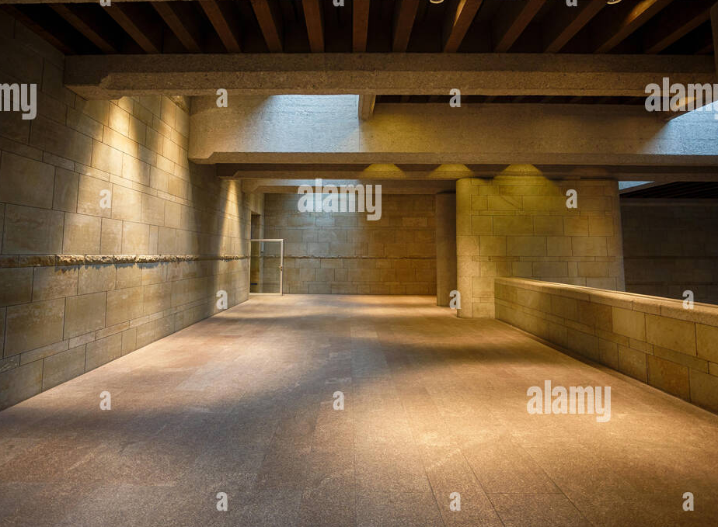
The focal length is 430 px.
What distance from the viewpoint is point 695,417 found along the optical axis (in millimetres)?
4066

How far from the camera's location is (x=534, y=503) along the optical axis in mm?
2586

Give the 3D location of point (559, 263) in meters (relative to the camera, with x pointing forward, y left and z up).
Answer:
(11.00, -4.99, 0.04)

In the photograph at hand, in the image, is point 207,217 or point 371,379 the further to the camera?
point 207,217

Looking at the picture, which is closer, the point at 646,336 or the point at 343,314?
the point at 646,336

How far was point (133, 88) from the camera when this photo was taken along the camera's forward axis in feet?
16.0

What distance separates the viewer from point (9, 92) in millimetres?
3828

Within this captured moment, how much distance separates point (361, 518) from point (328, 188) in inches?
522

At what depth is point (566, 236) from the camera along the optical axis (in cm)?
1099

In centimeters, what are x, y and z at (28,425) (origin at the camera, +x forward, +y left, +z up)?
(357, 278, -136)

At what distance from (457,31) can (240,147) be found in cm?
501

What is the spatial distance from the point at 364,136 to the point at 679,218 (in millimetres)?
15008

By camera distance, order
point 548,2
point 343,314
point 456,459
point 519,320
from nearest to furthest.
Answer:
point 456,459, point 548,2, point 519,320, point 343,314

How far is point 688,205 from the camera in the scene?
16632 mm

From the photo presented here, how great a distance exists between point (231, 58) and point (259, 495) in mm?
4213

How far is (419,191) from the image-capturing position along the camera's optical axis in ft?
44.8

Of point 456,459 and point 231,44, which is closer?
point 456,459

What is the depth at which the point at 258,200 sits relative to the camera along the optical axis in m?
16.1

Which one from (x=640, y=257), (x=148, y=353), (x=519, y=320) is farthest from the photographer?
(x=640, y=257)

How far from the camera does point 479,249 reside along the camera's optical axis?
10942 mm

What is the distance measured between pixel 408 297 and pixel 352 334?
8609 millimetres

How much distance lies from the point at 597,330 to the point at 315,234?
12744mm

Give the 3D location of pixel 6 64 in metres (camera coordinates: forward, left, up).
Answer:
(3.79, 3.34, 1.89)
